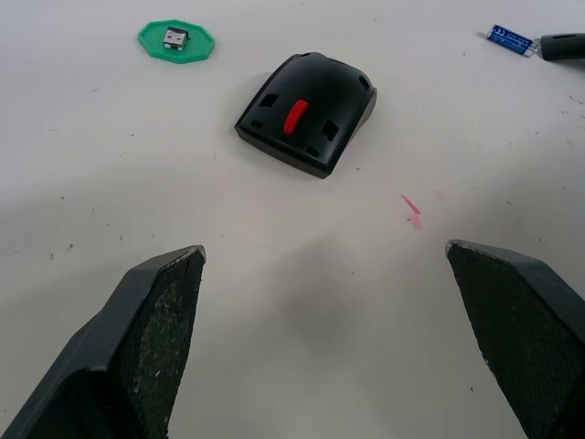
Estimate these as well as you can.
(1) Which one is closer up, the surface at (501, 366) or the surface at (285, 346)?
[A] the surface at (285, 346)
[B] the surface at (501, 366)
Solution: B
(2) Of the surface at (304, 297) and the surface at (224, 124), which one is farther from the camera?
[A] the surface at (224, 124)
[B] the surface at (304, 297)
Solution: A
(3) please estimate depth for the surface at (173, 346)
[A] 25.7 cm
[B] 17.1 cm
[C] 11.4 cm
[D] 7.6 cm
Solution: D
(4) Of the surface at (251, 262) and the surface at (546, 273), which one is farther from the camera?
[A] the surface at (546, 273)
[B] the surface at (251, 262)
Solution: B
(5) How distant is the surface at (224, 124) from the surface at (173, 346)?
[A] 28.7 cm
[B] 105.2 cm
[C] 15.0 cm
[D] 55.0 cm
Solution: C
